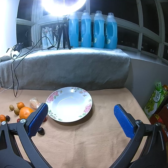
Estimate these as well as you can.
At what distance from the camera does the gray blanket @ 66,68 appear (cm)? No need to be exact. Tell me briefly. I'd say 33 centimetres.
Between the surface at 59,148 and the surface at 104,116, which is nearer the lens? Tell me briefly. The nearer one is the surface at 59,148.
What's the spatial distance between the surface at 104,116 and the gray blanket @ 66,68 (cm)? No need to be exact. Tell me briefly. The distance is about 24 centimetres.
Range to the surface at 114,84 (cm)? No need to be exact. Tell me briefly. Looks like 38 centimetres.
